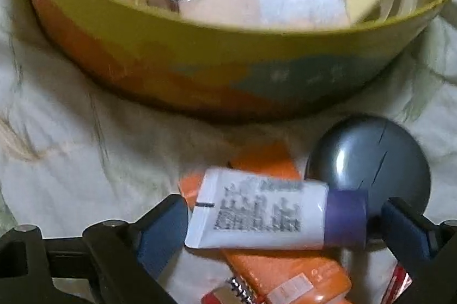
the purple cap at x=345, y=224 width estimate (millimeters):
16
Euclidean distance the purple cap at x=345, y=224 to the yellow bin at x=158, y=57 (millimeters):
92
